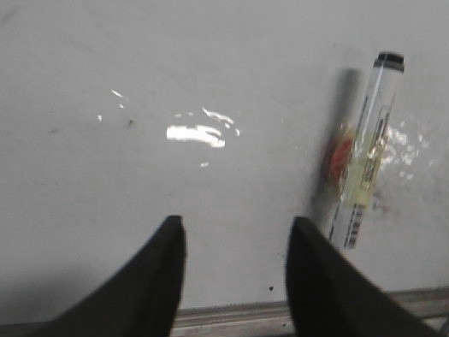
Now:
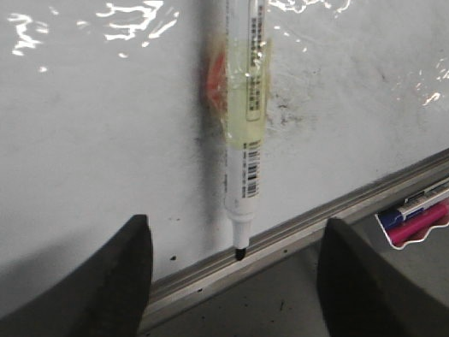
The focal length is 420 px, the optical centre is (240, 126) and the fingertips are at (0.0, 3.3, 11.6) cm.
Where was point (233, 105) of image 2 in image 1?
[352, 174]
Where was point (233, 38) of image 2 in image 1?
[363, 129]
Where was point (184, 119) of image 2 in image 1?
[307, 179]
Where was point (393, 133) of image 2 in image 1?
out of view
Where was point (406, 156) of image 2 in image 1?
out of view
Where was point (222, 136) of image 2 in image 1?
[335, 197]
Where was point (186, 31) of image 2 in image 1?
[325, 120]
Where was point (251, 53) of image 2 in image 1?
[375, 141]
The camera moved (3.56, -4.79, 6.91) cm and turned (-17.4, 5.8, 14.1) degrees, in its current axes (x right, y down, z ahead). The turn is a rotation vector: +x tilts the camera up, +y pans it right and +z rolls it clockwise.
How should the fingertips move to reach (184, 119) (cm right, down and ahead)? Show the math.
Match in image 1: (307, 179)
Lens distortion: small
Without the rotation = (307, 179) rotated by (17.4, -5.8, -14.1) degrees = (260, 39)
Parallax in y = 39 − 119 = -80 px
Pixels from centre = 39 − 126 = -87 px
Depth = (focal length × move down − pixels from centre × move ahead) ÷ parallax = (420 × (-4.79) − (-87) × 6.91) ÷ (-80) = (-2011.8 − (-601.17)) ÷ (-80) = -1410.63 ÷ (-80) = 17.6 cm
Right of the camera = (x − centre x) × depth ÷ focal length = (184 − 240) × 17.6 ÷ 420 = -2.3 cm
Down from the camera = (y − centre y) × depth ÷ focal length = (119 − 126) × 17.6 ÷ 420 = -0.3 cm
Offset = (right, down, depth) − fingertips = (-2.3, -0.3, 17.6) − (0.0, 3.3, 11.6) = (-2.3, -3.6, 6.0) cm
If I closed now, would that point be between the fingertips? no
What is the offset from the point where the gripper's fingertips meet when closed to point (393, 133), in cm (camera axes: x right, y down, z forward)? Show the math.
Match in image 1: out of view, so can't triangulate
Depth ≈ 25.5 cm
Right of the camera = (x − centre x) × depth ÷ focal length = (393 − 240) × 25.5 ÷ 420 = 9.3 cm
Down from the camera = (y − centre y) × depth ÷ focal length = (133 − 126) × 25.5 ÷ 420 = 0.4 cm
Offset = (right, down, depth) − fingertips = (9.3, 0.4, 25.5) − (0.0, 3.3, 11.6) = (9.3, -2.9, 13.9) cm
If I closed now, would that point be between the fingertips? no
